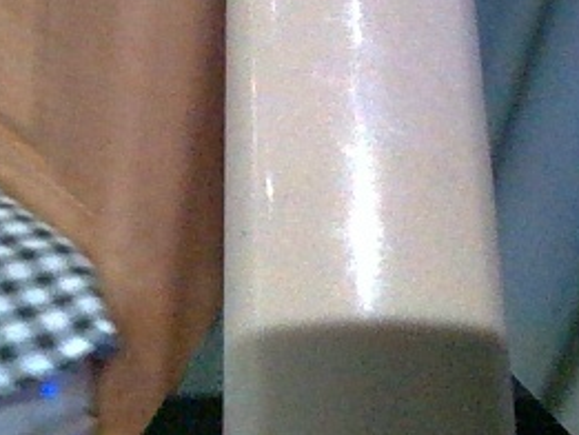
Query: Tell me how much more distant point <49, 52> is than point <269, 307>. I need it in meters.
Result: 0.431
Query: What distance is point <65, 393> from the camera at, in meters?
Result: 0.492
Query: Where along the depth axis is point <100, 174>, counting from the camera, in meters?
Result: 0.489
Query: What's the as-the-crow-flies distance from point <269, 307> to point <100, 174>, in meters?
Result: 0.430
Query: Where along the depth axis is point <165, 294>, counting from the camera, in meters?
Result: 0.476
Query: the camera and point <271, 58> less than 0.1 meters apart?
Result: Yes
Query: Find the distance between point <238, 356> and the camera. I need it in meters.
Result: 0.074
